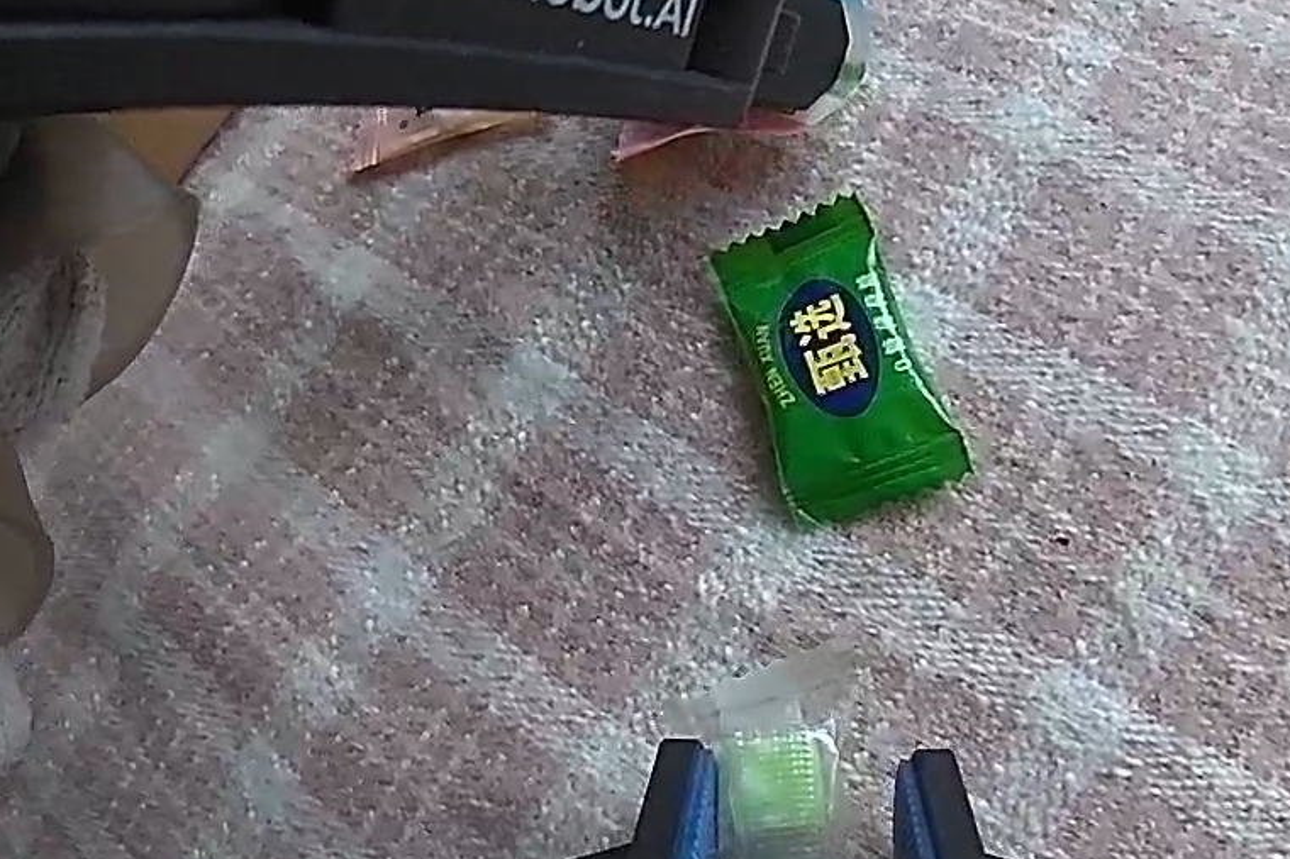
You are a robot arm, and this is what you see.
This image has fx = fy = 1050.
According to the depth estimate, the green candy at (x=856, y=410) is 6 inches from the camera.
